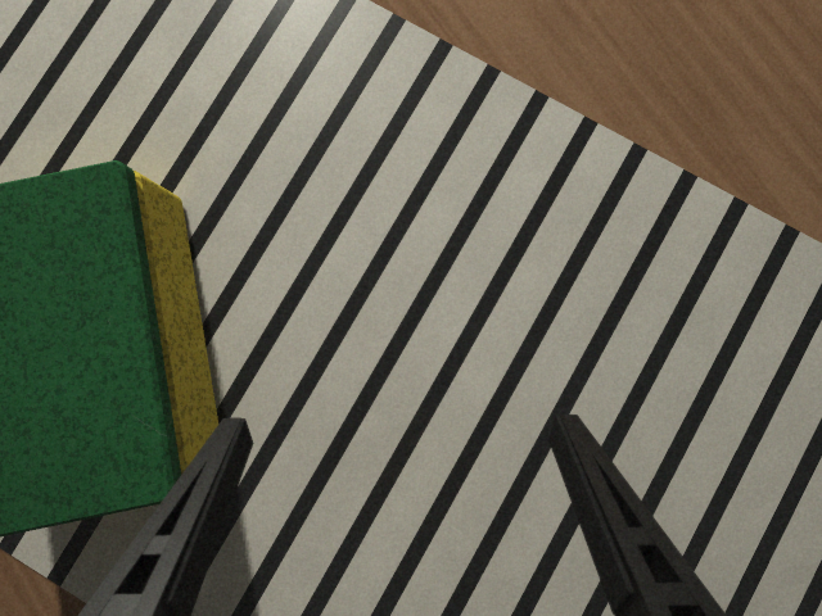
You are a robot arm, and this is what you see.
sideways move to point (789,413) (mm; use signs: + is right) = 140
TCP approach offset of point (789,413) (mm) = 31
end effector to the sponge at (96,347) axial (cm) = 2.7
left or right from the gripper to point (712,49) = right
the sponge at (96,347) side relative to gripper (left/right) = left
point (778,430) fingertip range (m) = 0.144
